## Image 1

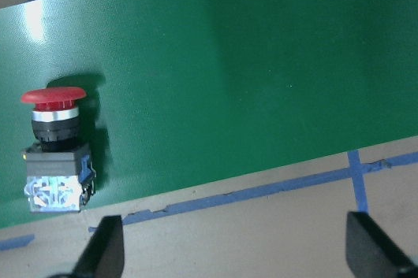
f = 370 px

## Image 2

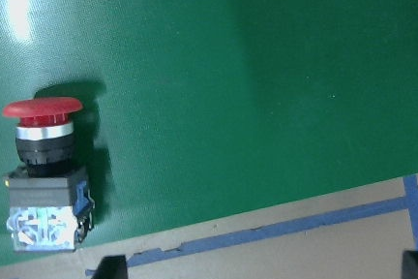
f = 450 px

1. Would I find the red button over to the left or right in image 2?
left
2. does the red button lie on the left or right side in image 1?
left
